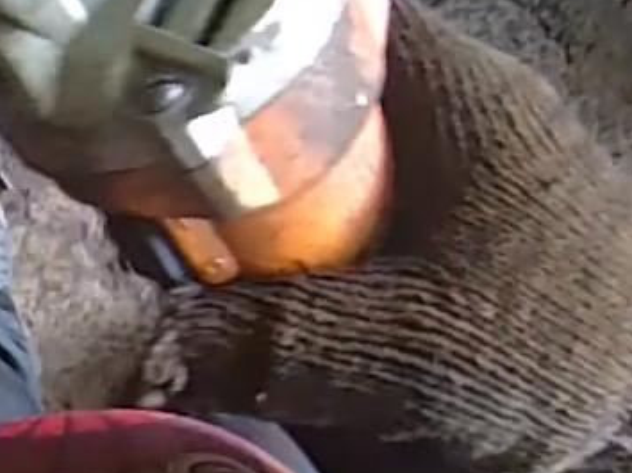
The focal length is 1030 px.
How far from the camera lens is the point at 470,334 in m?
0.21

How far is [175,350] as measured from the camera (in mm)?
209

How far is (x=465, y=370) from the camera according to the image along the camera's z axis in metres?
0.21

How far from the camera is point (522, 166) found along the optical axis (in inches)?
8.67

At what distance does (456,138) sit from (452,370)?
0.157ft

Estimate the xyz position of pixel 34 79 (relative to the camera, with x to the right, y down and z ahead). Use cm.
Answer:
(-5.0, -2.8, 17.8)

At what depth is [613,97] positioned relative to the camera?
4.293 feet

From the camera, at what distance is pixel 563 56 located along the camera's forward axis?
129.3cm

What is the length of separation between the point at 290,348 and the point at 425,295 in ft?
0.10

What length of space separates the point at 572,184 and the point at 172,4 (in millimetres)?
96

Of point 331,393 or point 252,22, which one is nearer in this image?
point 252,22

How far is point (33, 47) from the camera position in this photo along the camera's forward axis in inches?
6.97

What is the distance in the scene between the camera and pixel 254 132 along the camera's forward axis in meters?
0.18

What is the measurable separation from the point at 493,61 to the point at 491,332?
6.0cm

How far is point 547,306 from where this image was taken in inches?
8.54

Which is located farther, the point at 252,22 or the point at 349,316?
the point at 349,316

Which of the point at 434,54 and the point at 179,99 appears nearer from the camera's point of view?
the point at 179,99

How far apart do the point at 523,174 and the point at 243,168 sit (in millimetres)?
65

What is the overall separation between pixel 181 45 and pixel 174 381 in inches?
2.83

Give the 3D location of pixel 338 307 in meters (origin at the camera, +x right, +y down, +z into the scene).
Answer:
(0.004, 0.014, 0.212)

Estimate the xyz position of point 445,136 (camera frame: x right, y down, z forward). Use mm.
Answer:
(27, -21, 220)
